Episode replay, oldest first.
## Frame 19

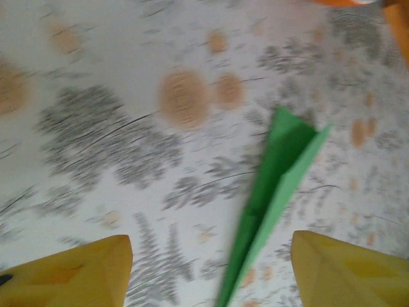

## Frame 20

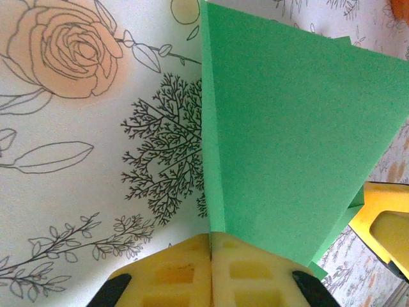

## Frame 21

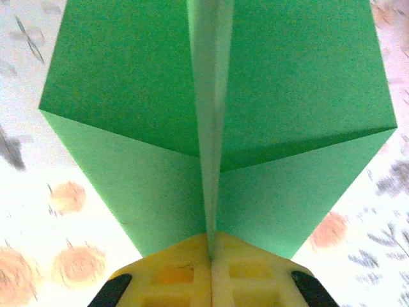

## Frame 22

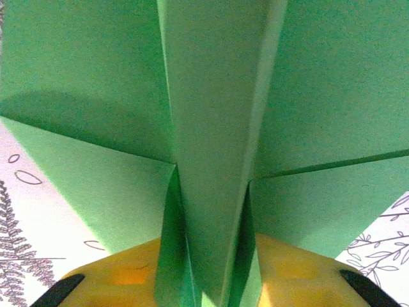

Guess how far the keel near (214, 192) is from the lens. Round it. 8 cm
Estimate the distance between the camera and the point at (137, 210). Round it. 9 cm
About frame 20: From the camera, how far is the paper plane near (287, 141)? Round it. 11 cm
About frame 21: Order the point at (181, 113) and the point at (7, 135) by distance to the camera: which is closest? the point at (181, 113)
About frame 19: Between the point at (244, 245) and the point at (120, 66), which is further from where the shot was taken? the point at (244, 245)
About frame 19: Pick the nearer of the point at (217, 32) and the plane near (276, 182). the point at (217, 32)
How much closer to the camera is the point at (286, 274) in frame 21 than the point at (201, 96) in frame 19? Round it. 12 cm
